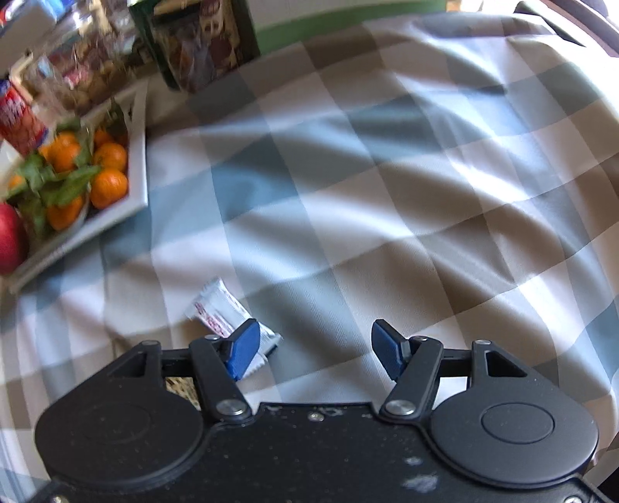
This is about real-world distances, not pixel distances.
The distance of pixel column 507, row 75 from pixel column 532, row 298 is about 0.248 m.
Pixel column 186, row 296 has a depth from the camera of 0.192 m.
The depth of pixel column 507, row 75 is 0.226 m.
